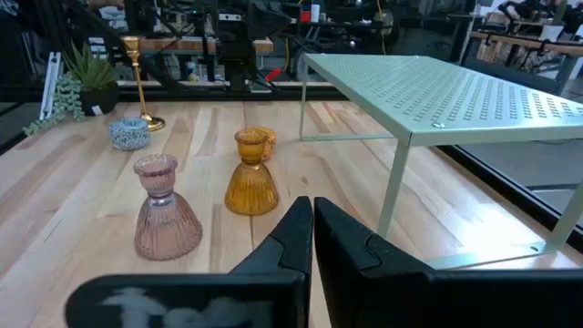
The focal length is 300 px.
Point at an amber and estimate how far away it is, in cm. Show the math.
Location: (251, 197)
Edges: (251, 128), (251, 214)
Span in pixels = 214 - 128 = 86 px
Actual span ~ 10.4 cm
Depth = focal length * actual span / span in pixels = 300 * 10.4 / 86 = 36.3 cm
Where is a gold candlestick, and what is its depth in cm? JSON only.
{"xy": [157, 123], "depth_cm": 57.4}
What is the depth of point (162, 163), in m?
0.278
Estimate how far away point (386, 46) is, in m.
5.297
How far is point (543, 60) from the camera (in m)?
2.925
